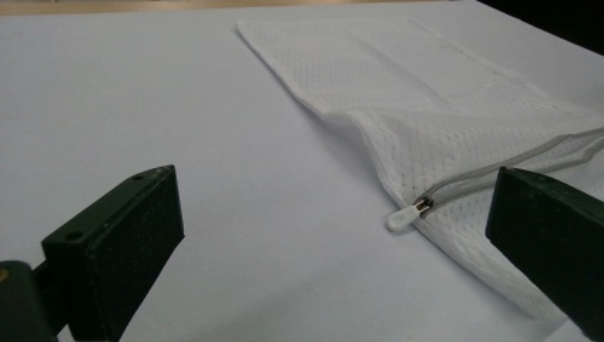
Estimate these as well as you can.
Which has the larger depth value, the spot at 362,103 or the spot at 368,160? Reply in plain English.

Checking the spot at 362,103 against the spot at 368,160, the farther from the camera turns out to be the spot at 362,103.

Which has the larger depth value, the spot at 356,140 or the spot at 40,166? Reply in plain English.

Checking the spot at 356,140 against the spot at 40,166, the farther from the camera turns out to be the spot at 356,140.

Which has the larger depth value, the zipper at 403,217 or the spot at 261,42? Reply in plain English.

Checking the zipper at 403,217 against the spot at 261,42, the farther from the camera turns out to be the spot at 261,42.

